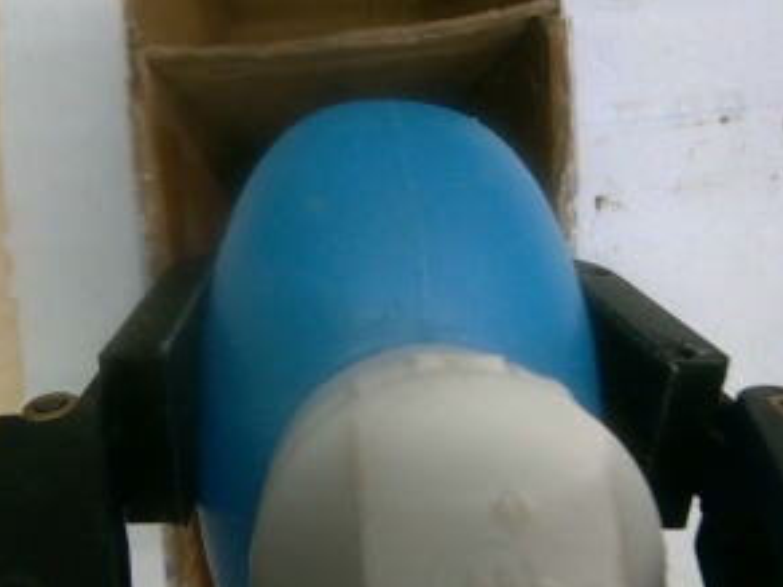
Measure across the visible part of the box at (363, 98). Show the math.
Physical size ≈ 9.8 cm
Endpoints: (136, 114), (566, 84)
Size in pixels = √((566 − 136)² + (114 − 84)²) = 431 px
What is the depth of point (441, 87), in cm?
17.4
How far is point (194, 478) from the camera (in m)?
0.083
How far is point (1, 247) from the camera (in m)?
0.314
